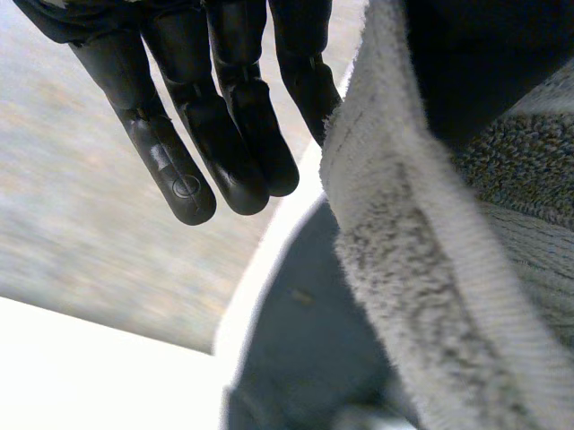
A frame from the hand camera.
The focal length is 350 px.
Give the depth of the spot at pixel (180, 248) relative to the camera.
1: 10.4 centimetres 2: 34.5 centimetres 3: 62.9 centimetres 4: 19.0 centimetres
3: 62.9 centimetres
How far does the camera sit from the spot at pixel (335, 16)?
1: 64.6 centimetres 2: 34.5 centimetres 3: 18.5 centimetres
1: 64.6 centimetres
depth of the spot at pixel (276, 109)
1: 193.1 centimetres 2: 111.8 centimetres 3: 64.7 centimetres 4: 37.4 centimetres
3: 64.7 centimetres
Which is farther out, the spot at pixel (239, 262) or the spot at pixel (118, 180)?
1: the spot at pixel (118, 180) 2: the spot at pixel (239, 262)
2: the spot at pixel (239, 262)
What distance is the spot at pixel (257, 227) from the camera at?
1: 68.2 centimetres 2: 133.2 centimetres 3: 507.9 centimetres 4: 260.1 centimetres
1: 68.2 centimetres
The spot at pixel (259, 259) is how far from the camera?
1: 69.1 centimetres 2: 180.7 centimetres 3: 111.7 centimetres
1: 69.1 centimetres
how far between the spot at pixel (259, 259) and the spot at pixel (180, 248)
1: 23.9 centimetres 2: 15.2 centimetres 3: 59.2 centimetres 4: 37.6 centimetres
2: 15.2 centimetres
